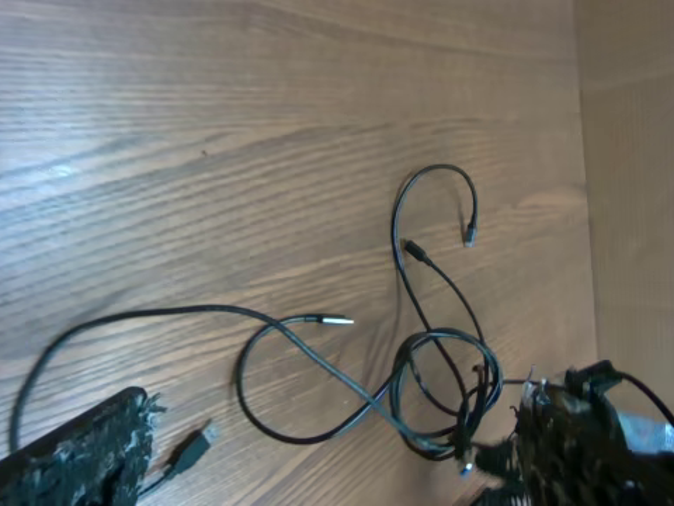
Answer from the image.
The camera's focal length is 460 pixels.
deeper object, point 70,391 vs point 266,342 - Point 266,342
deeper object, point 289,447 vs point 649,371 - Point 649,371
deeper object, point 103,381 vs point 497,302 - Point 497,302
